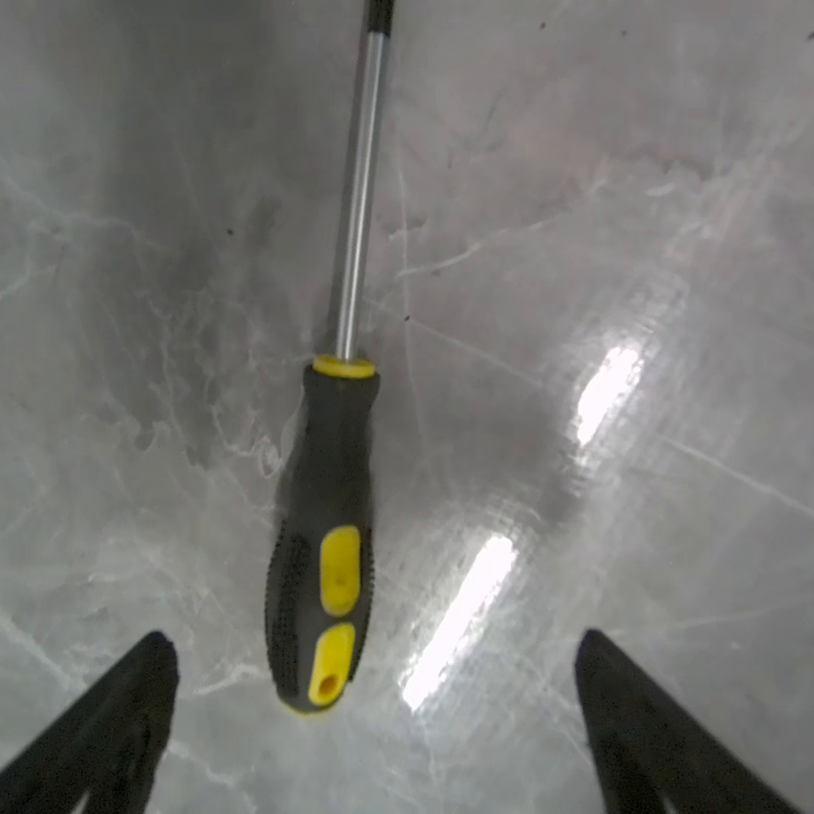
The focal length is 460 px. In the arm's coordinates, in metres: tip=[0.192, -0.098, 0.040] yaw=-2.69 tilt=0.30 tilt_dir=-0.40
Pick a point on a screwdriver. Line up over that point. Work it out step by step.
Screwdriver: at (327, 487)
Going straight down, the gripper lands at: (374, 607)
Error right in the image: about -0.010 m
Error up in the image: about 0.028 m
Image right, in the arm's axes = (cos(yaw), sin(yaw)) = (cos(-2.69), sin(-2.69)) = (-0.900, -0.436)
Image up, in the arm's axes = (-sin(yaw), cos(yaw)) = (0.436, -0.900)
Move = error right * image right + error up * image up = -0.010 * (-0.900, -0.436) + 0.028 * (0.436, -0.900) = (0.021, -0.021) m
Target = tip + move = (0.192, -0.098) + (0.021, -0.021) = (0.213, -0.119) m
Distance to move = sqrt(0.021^2 + (-0.021)^2) = 0.030 m
Lined up to begin with (within 0.02 m)? 0.030 >= 0.02, so no
